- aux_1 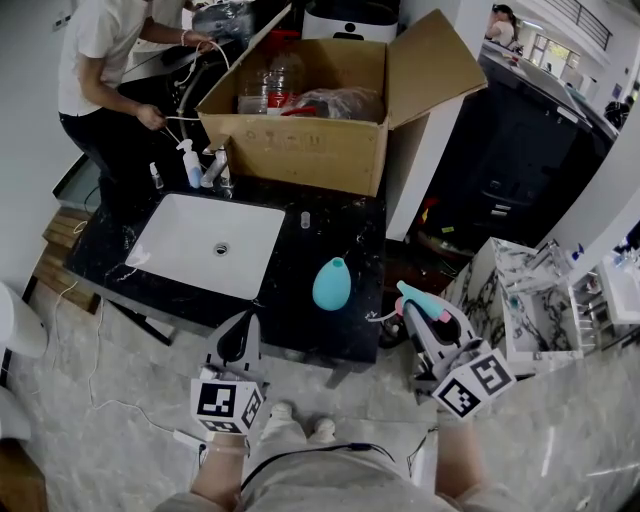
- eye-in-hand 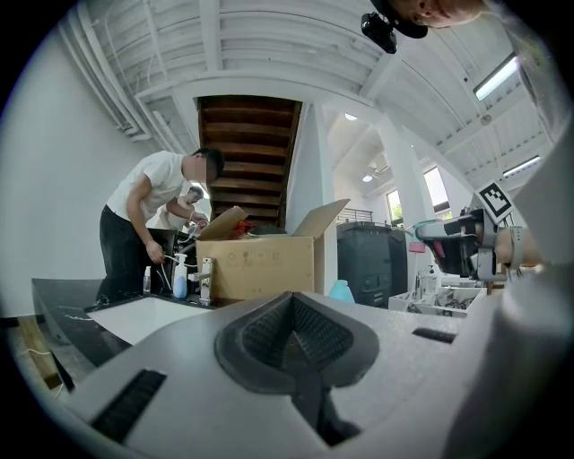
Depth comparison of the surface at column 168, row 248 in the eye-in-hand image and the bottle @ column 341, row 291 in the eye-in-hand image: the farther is the surface at column 168, row 248 in the eye-in-hand image.
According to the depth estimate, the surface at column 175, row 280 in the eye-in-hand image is 40.5 cm from the camera.
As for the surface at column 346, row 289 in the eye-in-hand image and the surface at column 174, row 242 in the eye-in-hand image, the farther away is the surface at column 174, row 242 in the eye-in-hand image.
